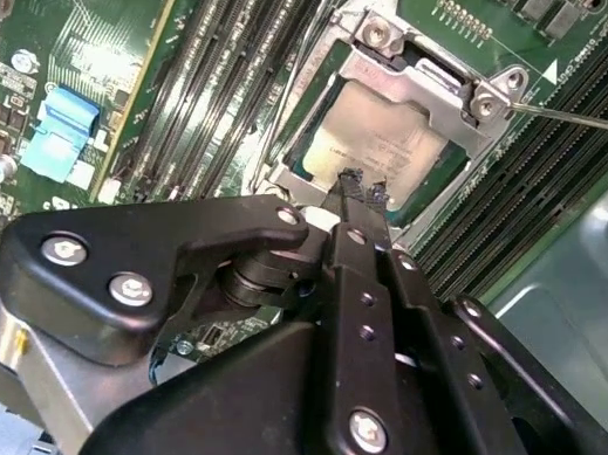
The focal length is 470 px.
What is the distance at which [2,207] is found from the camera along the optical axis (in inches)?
7.59

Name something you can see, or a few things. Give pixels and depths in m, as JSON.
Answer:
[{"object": "cover", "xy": [435, 83], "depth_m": 0.155}, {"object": "cpu", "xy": [382, 143], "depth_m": 0.166}]

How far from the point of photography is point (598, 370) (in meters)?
0.154

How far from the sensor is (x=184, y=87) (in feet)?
0.533

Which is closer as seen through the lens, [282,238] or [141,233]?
[141,233]

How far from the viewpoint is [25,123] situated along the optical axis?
0.174 meters

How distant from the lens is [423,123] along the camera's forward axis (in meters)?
0.163

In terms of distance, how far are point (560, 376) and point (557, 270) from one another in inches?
1.75

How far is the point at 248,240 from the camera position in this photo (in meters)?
0.101

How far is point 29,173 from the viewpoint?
0.605 ft

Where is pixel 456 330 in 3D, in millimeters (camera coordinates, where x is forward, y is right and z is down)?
(98, 33, 22)

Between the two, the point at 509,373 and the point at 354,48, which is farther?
the point at 354,48

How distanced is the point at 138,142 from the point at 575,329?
175mm

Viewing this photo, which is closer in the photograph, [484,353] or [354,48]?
[484,353]

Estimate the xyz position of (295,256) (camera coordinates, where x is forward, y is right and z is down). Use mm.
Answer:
(111, -2, 7)

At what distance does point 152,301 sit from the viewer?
0.071 metres

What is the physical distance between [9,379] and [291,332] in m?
0.047

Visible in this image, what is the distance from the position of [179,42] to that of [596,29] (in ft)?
0.451
